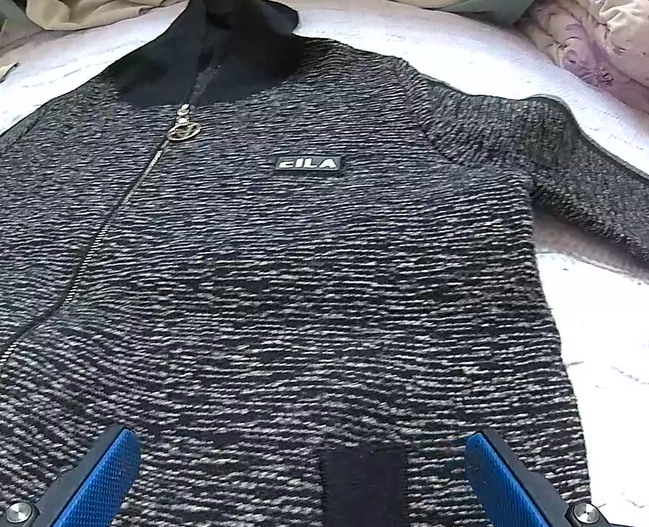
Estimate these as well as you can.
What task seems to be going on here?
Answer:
Probably folding or arranging clothing
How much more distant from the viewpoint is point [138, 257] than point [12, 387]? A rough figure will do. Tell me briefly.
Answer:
Roughly 8 cm.
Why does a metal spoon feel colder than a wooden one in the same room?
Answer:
Metal conducts heat away from your hand faster than wood does.
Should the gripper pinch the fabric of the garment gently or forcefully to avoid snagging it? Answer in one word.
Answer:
Gently
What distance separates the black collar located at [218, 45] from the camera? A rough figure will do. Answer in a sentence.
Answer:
Its depth is about 39 cm.
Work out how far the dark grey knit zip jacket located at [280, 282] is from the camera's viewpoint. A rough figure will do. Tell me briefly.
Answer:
Close to 17 cm.
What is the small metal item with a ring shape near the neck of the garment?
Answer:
A zipper pull
